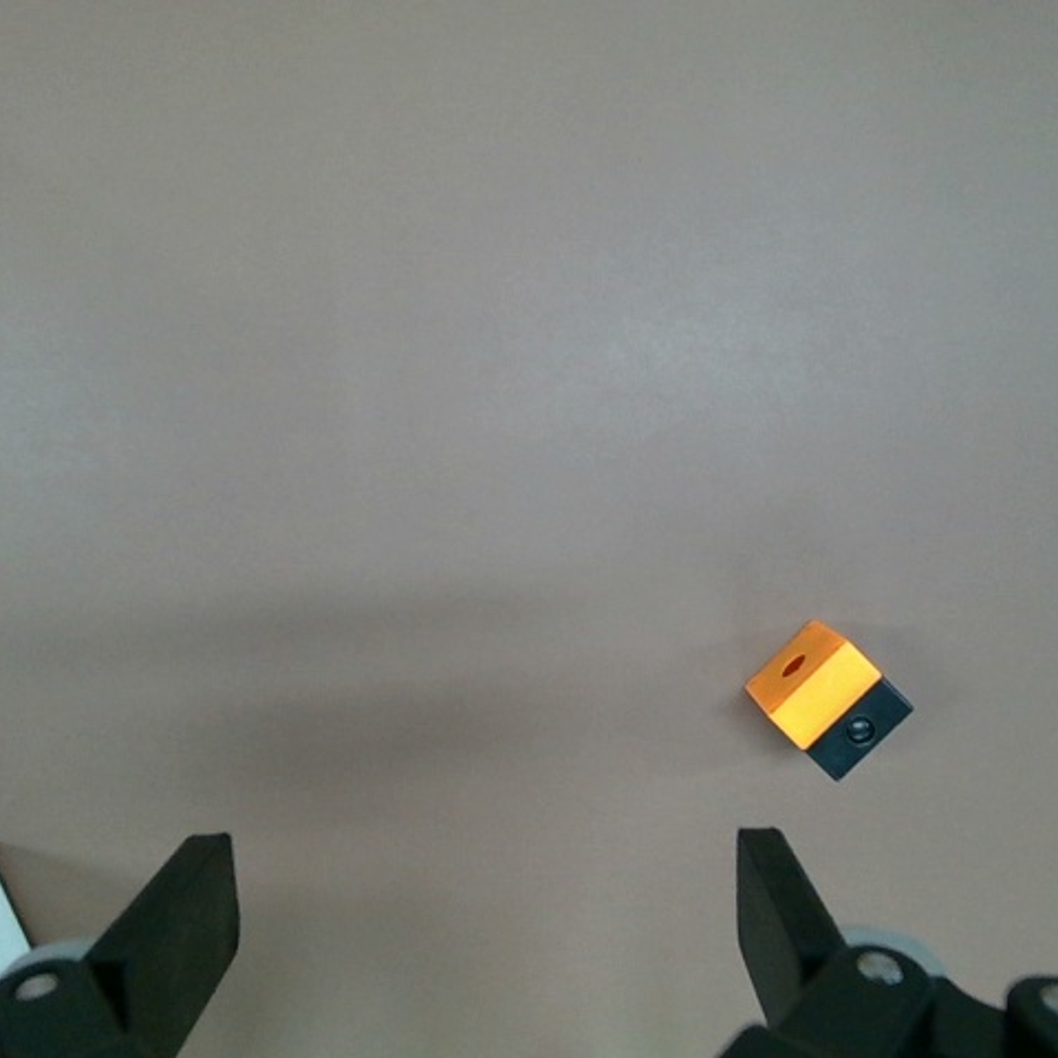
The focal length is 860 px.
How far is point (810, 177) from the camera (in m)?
0.591
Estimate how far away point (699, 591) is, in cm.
62.4
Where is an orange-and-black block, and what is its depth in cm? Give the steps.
Location: (829, 699)
Edge pixels: (780, 650), (876, 746)
Size in pixels = √((876 - 780)² + (746 - 650)²) = 136 px
Physical size ≈ 9.2 cm
Depth = focal length · physical size / size in pixels = 860 · 9.2 / 136 = 58.2 cm
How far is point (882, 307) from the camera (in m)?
0.601
